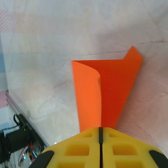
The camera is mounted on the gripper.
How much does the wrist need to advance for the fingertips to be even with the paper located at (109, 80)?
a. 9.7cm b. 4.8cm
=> b. 4.8cm
